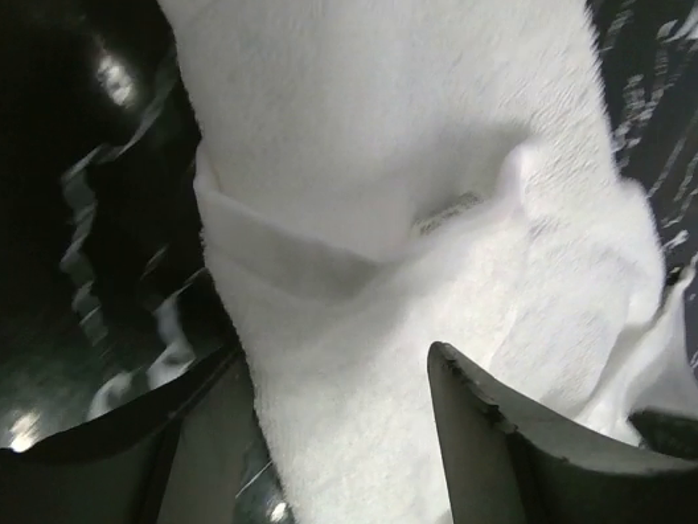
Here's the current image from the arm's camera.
Operator: Let me know the depth of the spot at (x=48, y=49). (in centimeters)
Robot: Maybe 10 cm.
Operator: Let me know the depth of the spot at (x=135, y=376). (in centimeters)
Robot: Maybe 14 cm.
Operator: Let me know the depth of the spot at (x=510, y=56). (in centimeters)
Robot: Maybe 16 cm.
Operator: Let me know the depth of the spot at (x=44, y=428). (in centimeters)
Robot: Maybe 13 cm.
Operator: Let me know the depth of the spot at (x=639, y=200). (in centimeters)
Robot: Maybe 23 cm.
Operator: Let me know the depth of the spot at (x=83, y=275). (in centimeters)
Robot: Maybe 12 cm.
